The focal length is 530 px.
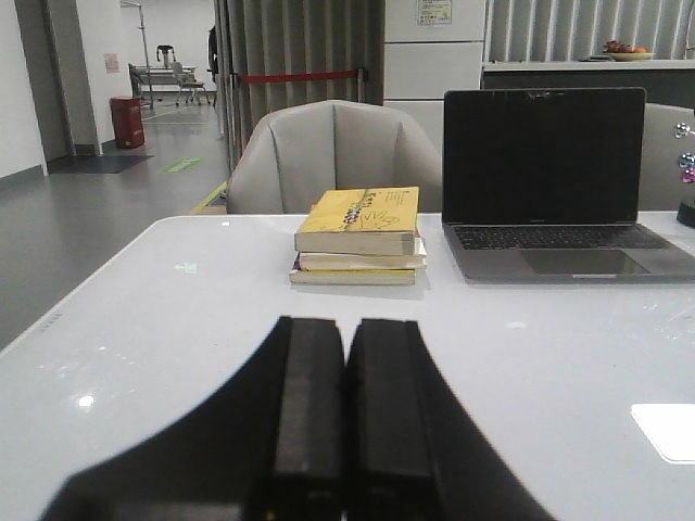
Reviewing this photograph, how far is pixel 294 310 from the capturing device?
583mm

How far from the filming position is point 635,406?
16.58 inches

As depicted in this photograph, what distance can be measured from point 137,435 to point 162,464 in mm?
375

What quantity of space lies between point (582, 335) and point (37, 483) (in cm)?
47.0

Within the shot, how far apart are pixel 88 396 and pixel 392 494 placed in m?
0.44

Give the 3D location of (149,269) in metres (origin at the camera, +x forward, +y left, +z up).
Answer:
(0.700, 0.261, -0.044)

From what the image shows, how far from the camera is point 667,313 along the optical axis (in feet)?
1.85

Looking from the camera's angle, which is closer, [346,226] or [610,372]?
[610,372]

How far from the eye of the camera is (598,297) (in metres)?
0.60

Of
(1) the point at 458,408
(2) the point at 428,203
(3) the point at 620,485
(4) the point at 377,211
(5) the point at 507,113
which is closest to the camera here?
(1) the point at 458,408

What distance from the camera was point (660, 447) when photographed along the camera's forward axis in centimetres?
37.7

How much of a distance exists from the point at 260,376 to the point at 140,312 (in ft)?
1.78

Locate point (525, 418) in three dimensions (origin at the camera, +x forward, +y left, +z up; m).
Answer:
(0.409, -0.135, -0.139)

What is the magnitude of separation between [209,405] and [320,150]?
1.11m

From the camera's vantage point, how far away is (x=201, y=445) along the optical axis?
72mm

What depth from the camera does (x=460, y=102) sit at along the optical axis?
791 millimetres

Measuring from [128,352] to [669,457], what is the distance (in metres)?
0.45

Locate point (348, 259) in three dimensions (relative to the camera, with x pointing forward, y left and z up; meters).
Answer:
(0.637, 0.001, -0.028)

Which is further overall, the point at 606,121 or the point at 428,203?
the point at 428,203

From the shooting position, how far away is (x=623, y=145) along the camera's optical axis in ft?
2.62

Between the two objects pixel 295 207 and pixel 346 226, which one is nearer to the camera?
pixel 346 226

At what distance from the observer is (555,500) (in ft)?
1.10

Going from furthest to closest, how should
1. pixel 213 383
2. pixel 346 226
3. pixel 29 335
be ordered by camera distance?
pixel 346 226 > pixel 29 335 > pixel 213 383
